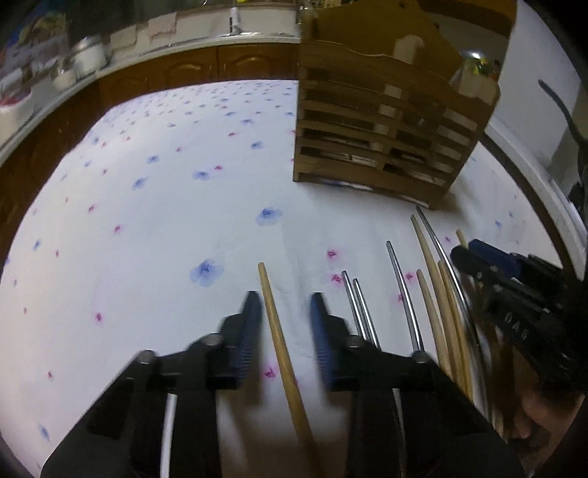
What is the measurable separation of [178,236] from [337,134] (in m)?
0.135

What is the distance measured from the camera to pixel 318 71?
0.109 meters

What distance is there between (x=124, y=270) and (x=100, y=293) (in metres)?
0.026

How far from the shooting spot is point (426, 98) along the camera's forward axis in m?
0.105

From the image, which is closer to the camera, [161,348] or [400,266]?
[161,348]

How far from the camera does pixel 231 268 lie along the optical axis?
0.446 feet

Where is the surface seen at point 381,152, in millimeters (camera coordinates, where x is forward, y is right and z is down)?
(150, 74, -67)

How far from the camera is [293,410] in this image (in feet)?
0.302

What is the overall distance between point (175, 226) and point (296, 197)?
94 millimetres

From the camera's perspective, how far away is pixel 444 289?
0.134m

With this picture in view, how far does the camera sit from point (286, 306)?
12.5 centimetres

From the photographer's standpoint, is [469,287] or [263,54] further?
[263,54]

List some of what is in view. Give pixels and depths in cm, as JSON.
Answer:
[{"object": "slatted wooden utensil caddy", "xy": [382, 135], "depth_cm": 13.8}, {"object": "bench", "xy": [110, 294], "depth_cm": 11.7}]

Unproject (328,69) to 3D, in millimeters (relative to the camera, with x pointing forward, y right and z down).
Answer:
(107, 28, -105)

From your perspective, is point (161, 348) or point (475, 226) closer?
point (161, 348)

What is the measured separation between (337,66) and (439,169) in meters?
0.116

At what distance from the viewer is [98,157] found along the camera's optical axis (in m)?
0.205

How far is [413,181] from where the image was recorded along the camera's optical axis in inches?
6.46
